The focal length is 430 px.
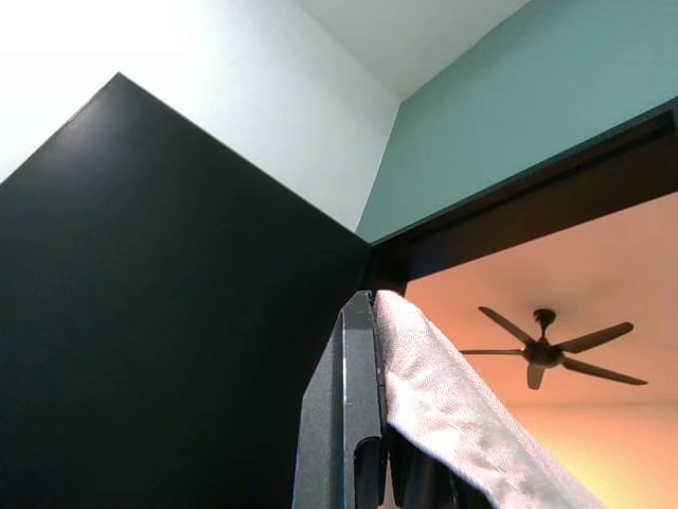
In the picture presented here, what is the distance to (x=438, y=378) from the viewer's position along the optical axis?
0.074 metres

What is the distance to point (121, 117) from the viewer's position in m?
0.868

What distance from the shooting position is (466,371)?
0.256 ft

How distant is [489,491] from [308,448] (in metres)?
0.028

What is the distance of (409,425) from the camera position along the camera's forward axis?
2.59 inches

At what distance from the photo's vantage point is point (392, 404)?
7.0 cm

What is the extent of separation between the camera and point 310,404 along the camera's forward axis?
7.7 centimetres

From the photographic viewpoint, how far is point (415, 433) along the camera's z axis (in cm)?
6.5

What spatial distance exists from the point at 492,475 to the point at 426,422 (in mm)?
11

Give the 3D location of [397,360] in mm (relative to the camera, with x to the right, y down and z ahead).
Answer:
(11, 20, 78)

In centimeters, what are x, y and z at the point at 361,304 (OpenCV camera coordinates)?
(0.5, 1.2, 9.6)

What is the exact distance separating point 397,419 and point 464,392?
1.3 cm

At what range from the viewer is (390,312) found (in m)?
0.091

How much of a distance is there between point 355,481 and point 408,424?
0.46 inches

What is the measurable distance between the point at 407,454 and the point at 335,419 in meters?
0.013

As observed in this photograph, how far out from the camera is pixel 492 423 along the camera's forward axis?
2.66 inches

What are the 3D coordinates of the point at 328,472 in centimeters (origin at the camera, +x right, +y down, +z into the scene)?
(-0.2, 3.3, 6.4)
